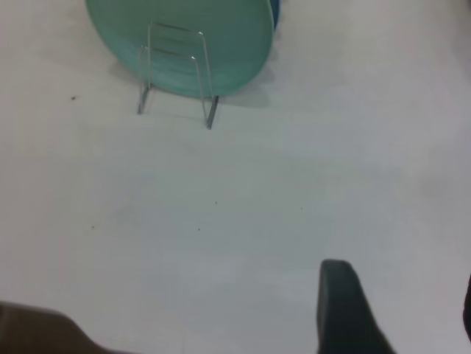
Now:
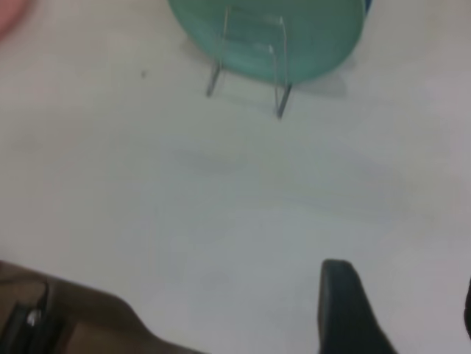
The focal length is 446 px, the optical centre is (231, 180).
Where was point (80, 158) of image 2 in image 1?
[11, 180]
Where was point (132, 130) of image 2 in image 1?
[65, 149]
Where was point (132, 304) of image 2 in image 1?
[73, 317]
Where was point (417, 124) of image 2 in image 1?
[334, 125]
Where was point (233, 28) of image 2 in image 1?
[157, 47]
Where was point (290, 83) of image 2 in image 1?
[216, 97]
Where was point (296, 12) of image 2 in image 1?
[213, 28]
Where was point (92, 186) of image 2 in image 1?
[25, 206]
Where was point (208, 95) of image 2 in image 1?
[139, 114]
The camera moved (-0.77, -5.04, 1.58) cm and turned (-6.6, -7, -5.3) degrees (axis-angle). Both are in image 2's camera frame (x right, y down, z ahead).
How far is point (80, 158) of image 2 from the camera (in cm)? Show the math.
In image 1: (11, 180)
Lens distortion: small
Corrected for the turn = (11, 180) rotated by (6.6, 7, 5.3) degrees = (77, 113)
Shift in y = 113 - 158 = -45 px
Pixels from centre = 113 - 180 = -67 px
Depth = (focal length * move down - pixels from centre * move ahead) / shift = (446 * (-5.04) - (-67) * 1.58) / (-45) = (-2247.84 - (-105.86)) / (-45) = -2141.98 / (-45) = 47.6 cm
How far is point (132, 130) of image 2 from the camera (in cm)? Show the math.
In image 1: (65, 149)
Lens distortion: small
Corrected for the turn = (65, 149) rotated by (6.6, 7, 5.3) degrees = (128, 86)
Shift in y = 86 - 130 = -44 px
Pixels from centre = 86 - 180 = -94 px
Depth = (focal length * move down - pixels from centre * move ahead) / shift = (446 * (-5.04) - (-94) * 1.58) / (-44) = (-2247.84 - (-148.52)) / (-44) = -2099.32 / (-44) = 47.7 cm
